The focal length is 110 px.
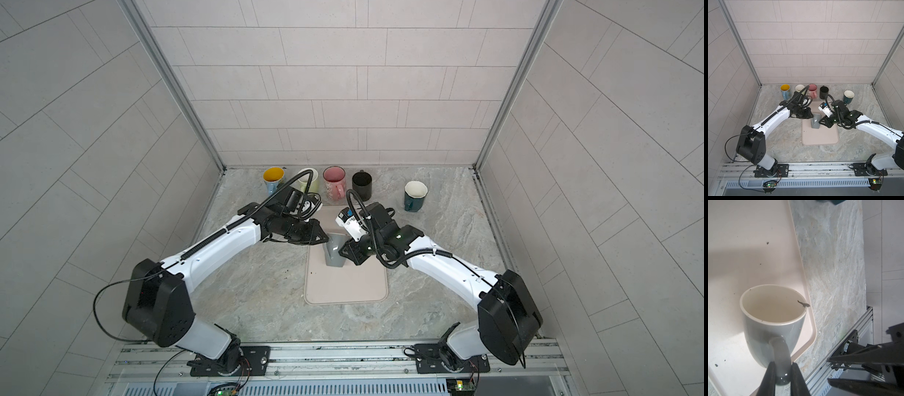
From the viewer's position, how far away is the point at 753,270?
0.203 m

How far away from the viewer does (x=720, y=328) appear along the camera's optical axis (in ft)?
0.536

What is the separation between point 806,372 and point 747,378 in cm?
19.8

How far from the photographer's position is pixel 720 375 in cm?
16.4

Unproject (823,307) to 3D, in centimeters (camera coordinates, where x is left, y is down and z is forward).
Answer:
(-5.1, 3.0, 38.5)

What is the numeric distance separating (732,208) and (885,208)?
623 mm

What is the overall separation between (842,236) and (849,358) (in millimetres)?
426

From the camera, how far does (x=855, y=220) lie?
20.03 inches

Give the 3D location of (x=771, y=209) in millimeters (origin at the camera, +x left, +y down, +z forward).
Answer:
(74, -173, 228)

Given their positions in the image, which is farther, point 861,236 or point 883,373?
point 861,236

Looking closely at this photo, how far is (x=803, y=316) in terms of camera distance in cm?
11.8

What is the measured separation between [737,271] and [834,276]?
1.083ft

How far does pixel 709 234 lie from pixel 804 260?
8.60 inches

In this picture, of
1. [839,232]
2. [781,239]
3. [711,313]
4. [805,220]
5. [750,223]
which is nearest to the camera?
[711,313]

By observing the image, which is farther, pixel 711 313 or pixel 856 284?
pixel 856 284

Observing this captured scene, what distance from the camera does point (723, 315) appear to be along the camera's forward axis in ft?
0.542

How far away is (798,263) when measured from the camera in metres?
0.289

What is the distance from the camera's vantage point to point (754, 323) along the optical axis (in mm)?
96

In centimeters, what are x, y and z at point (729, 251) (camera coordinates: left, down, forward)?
(13.4, -7.7, 17.1)

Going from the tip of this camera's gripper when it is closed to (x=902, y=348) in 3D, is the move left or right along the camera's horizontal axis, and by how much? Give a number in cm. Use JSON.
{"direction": "right", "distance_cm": 10.7}

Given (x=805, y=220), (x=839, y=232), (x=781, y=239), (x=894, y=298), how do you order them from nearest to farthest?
(x=781, y=239), (x=805, y=220), (x=839, y=232), (x=894, y=298)

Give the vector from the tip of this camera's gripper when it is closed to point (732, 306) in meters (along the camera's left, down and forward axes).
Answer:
(0.113, -0.041, 0.088)

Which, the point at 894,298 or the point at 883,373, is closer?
the point at 883,373

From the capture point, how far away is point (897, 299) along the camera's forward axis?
2.115 ft

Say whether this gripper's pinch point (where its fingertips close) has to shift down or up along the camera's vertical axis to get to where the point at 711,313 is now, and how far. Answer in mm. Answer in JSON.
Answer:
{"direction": "up", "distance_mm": 32}

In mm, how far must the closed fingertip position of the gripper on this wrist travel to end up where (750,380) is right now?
186

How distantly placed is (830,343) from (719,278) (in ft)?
1.344
